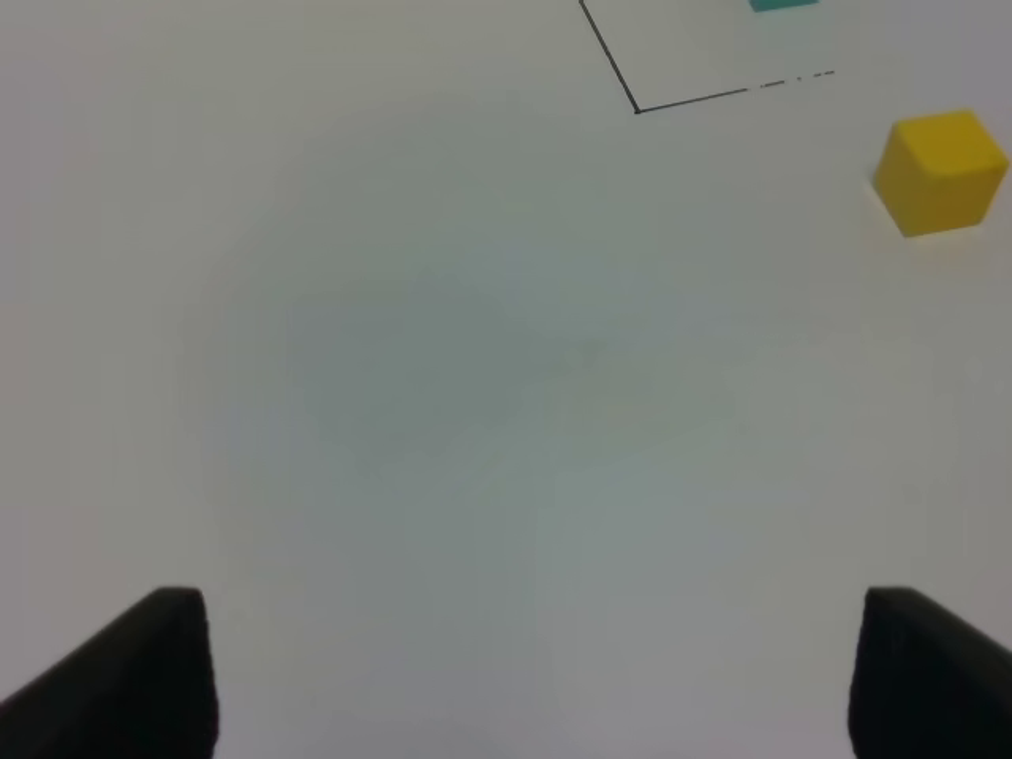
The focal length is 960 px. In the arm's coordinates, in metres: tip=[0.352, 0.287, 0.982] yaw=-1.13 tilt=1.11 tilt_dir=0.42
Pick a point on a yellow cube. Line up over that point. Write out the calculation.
Yellow cube: at (941, 173)
Where the gripper would land: below the picture
Gap right in the picture ≈ 0.197 m
Gap up in the picture ≈ 0.298 m
Picture right, in the arm's axes = (cos(yaw), sin(yaw)) = (cos(-1.13), sin(-1.13)) = (0.427, -0.904)
Picture up, in the arm's axes = (-sin(yaw), cos(yaw)) = (0.904, 0.427)
Move = gap right × picture right + gap up × picture up = 0.197 × (0.427, -0.904) + 0.298 × (0.904, 0.427) = (0.354, -0.051) m
Goal = tip + move = (0.352, 0.287) + (0.354, -0.051) = (0.706, 0.236) m
Distance to move = √(0.354² + (-0.051)²) = 0.358 m
Lined up to begin with (within 0.02 m)? 0.358 ≥ 0.02, so no
